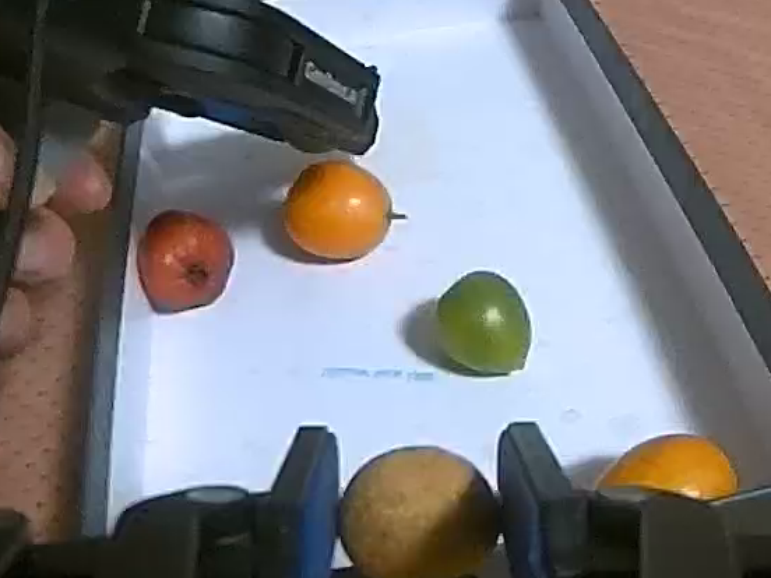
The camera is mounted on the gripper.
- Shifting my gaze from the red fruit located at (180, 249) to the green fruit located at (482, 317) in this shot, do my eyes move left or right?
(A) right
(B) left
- (A)
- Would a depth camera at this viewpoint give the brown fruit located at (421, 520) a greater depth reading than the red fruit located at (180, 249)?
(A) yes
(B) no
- (B)
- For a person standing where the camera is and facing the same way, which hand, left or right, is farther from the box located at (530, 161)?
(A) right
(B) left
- (B)
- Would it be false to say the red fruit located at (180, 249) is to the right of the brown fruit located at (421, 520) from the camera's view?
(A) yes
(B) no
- (A)
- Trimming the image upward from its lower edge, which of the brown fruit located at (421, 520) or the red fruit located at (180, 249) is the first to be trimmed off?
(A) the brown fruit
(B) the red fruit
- (A)
